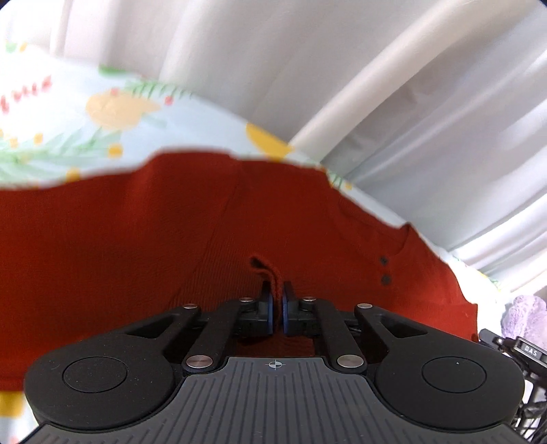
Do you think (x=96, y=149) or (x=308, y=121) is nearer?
(x=96, y=149)

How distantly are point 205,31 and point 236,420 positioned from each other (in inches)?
11.61

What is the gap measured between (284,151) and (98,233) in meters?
0.207

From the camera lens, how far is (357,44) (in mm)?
214

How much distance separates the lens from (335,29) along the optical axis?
20.5 centimetres

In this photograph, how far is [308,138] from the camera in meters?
0.296

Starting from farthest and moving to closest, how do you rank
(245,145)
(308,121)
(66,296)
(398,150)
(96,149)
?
(398,150) → (308,121) → (245,145) → (96,149) → (66,296)

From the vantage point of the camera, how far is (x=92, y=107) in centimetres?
16.3

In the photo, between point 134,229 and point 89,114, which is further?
point 89,114

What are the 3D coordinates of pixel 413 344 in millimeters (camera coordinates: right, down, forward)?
(41, 35, 63)

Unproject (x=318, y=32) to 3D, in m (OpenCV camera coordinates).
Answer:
(0.044, -0.205, 0.209)

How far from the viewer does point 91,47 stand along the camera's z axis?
19.2 centimetres

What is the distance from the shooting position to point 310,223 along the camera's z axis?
0.220 meters

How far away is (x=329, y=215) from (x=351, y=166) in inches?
6.15

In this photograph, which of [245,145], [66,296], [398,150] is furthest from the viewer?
[398,150]

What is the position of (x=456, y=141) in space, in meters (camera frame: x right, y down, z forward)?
(0.269, -0.128, 0.296)

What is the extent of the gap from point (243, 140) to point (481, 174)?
0.404m

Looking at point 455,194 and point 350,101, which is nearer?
point 350,101

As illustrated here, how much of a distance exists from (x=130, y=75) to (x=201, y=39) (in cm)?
8.6

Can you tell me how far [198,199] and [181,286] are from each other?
61 millimetres

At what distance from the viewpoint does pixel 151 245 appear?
133 mm

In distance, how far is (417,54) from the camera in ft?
0.604

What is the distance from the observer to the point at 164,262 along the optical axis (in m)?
0.133
